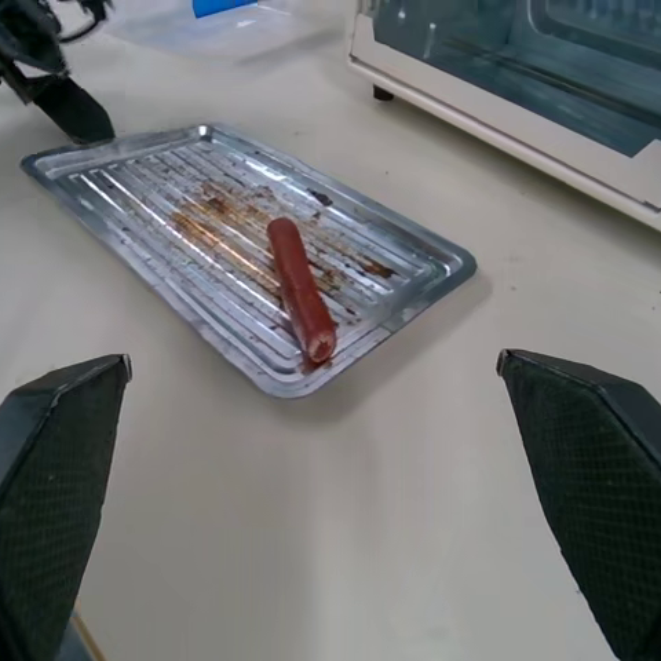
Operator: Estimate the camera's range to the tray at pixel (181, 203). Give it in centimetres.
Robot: 32.1
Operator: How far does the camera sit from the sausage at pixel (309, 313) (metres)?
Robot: 0.227
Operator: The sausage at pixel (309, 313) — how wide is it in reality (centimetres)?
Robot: 1.6
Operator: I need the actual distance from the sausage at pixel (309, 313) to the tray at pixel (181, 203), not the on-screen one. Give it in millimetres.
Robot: 137
